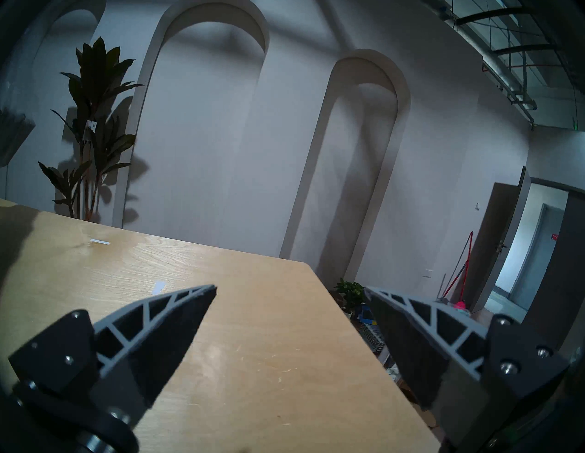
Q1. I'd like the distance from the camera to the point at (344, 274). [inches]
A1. About 91.1 in

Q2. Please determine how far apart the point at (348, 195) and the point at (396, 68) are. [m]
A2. About 1.183 m

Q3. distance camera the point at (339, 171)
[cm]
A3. About 201.2 cm

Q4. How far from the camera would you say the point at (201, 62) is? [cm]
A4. About 149.3 cm

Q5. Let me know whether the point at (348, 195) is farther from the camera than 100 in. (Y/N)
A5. N

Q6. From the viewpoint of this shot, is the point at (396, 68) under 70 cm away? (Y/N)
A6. N

